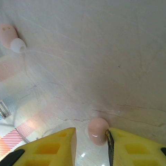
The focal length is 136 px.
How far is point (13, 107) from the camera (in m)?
0.373
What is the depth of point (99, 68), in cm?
7.6
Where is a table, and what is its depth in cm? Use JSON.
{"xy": [136, 52], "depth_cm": 5.7}
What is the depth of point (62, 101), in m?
0.133
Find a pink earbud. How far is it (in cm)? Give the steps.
Pixel: (97, 130)
Edge pixels: (95, 144), (100, 117)
Span in the image = sqrt((100 - 95)^2 + (144 - 117)^2) = 27 px
True span ≈ 2.0 cm
Depth = focal length * true span / span in the image = 136 * 2.0 / 27 = 10.1 cm
